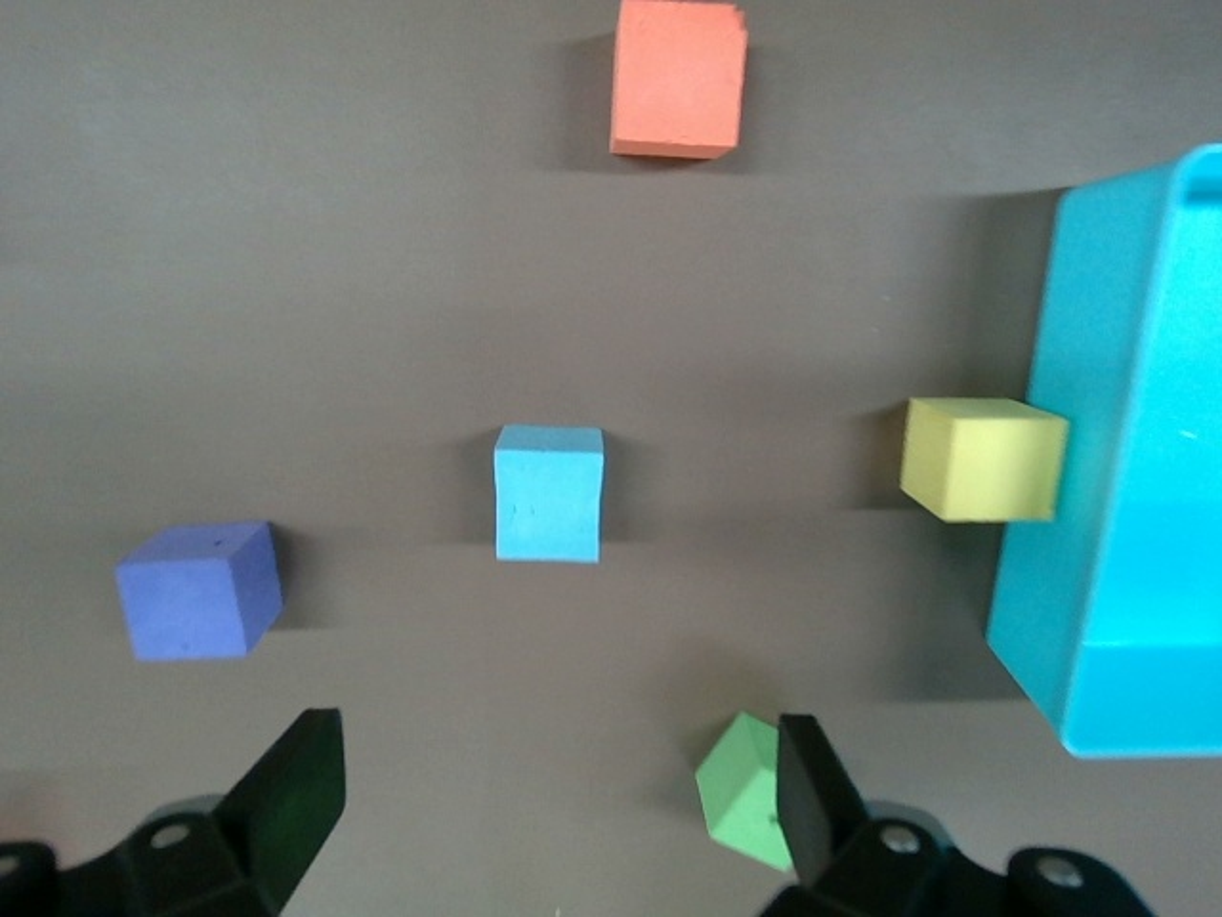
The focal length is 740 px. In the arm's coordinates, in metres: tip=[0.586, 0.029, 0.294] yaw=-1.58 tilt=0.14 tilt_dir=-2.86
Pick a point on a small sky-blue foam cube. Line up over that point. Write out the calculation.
Small sky-blue foam cube: pixel (548, 467)
Going straight down, the gripper lands at: (572, 462)
Error right in the picture: about -0.013 m
Error up in the picture: about -0.002 m
Picture right, in the arm's axes = (cos(yaw), sin(yaw)) = (cos(-1.58), sin(-1.58)) = (-0.009, -1.000)
Picture up, in the arm's axes = (-sin(yaw), cos(yaw)) = (1.000, -0.009)
Move = error right * picture right + error up * picture up = -0.013 * (-0.009, -1.000) + (-0.002) * (1.000, -0.009) = (-0.002, 0.013) m
New position = tip + move = (0.586, 0.029) + (-0.002, 0.013) = (0.584, 0.042) m
Distance to move = sqrt((-0.002)^2 + 0.013^2) = 0.013 m
Already lined up (within 0.02 m)? 0.013 < 0.02, so yes
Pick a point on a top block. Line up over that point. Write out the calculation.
Top block: pixel (680, 52)
Going straight down, the gripper lands at: (572, 462)
Error right in the picture: about 0.055 m
Error up in the picture: about 0.200 m
Picture right, in the arm's axes = (cos(yaw), sin(yaw)) = (cos(-1.58), sin(-1.58)) = (-0.009, -1.000)
Picture up, in the arm's axes = (-sin(yaw), cos(yaw)) = (1.000, -0.009)
Move = error right * picture right + error up * picture up = 0.055 * (-0.009, -1.000) + 0.200 * (1.000, -0.009) = (0.200, -0.057) m
New position = tip + move = (0.586, 0.029) + (0.200, -0.057) = (0.786, -0.028) m
Distance to move = sqrt(0.200^2 + (-0.057)^2) = 0.208 m
Already lined up (within 0.02 m)? 0.208 >= 0.02, so no
